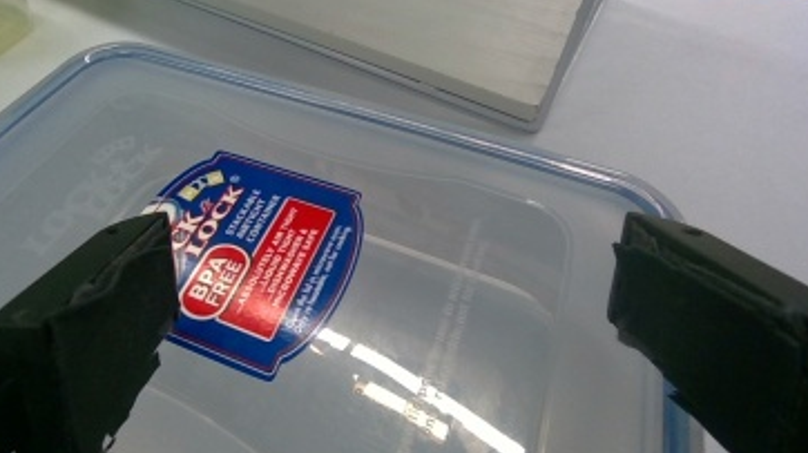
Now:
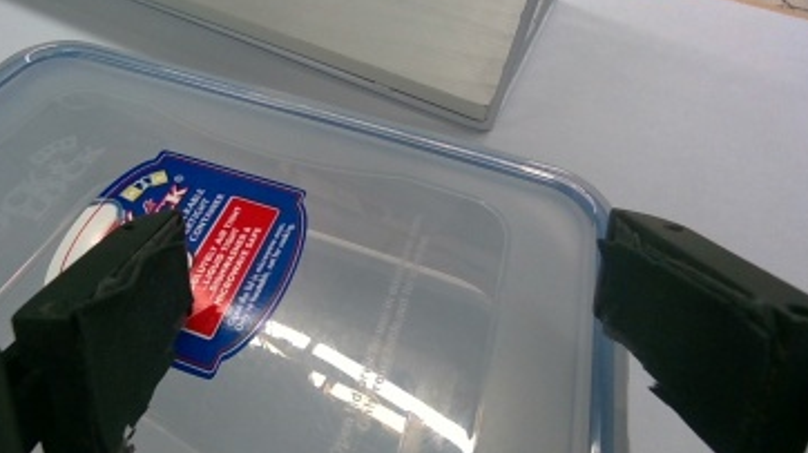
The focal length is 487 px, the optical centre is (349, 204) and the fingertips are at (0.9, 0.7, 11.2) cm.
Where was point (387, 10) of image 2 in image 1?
[432, 8]
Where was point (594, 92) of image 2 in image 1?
[650, 91]
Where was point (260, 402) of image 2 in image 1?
[320, 407]
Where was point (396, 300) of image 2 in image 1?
[456, 306]
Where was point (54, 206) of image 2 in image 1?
[115, 205]
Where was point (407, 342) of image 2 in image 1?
[467, 351]
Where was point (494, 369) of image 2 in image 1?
[557, 384]
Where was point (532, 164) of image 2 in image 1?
[588, 166]
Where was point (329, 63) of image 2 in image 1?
[374, 63]
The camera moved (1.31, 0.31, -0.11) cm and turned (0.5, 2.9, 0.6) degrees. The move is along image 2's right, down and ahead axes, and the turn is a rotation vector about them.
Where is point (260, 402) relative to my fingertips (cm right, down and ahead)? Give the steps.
In image 1: (320, 407)
Lens distortion: small
With the camera's turn undone = (320, 407) rotated by (-0.5, -2.9, -0.6) degrees = (297, 413)
Shift in x = 297 - 260 = 37 px
Pixels from centre = 297 - 349 = -52 px
Depth = (focal length * move right - pixels from centre * move ahead) / shift = (487 * 1.31 - (-52) * (-0.11)) / 37 = (637.97 - 5.72) / 37 = 632.25 / 37 = 17.1 cm
Right of the camera = (x - centre x) * depth / focal length = (260 - 349) * 17.1 / 487 = -3.1 cm
Down from the camera = (y - centre y) * depth / focal length = (402 - 204) * 17.1 / 487 = 7.0 cm
From the fingertips = (right, down, depth) - fingertips = (-3.1, 7.0, 17.1) - (0.9, 0.7, 11.2) = (-4.0, 6.3, 5.9) cm
If I closed now, would that point be between the fingertips? no
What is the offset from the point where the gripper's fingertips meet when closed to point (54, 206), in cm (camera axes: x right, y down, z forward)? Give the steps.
In image 1: (115, 205)
Lens distortion: small
With the camera's turn undone = (115, 205) rotated by (-0.5, -2.9, -0.6) degrees = (84, 212)
Shift in x = 84 - 54 = 30 px
Pixels from centre = 84 - 349 = -265 px
Depth = (focal length * move right - pixels from centre * move ahead) / shift = (487 * 1.31 - (-265) * (-0.11)) / 30 = (637.97 - 29.15) / 30 = 608.82 / 30 = 20.3 cm
Right of the camera = (x - centre x) * depth / focal length = (54 - 349) * 20.3 / 487 = -12.3 cm
Down from the camera = (y - centre y) * depth / focal length = (206 - 204) * 20.3 / 487 = 0.1 cm
From the fingertips = (right, down, depth) - fingertips = (-12.3, 0.1, 20.3) - (0.9, 0.7, 11.2) = (-13.2, -0.6, 9.1) cm
If I closed now, would that point be between the fingertips? no
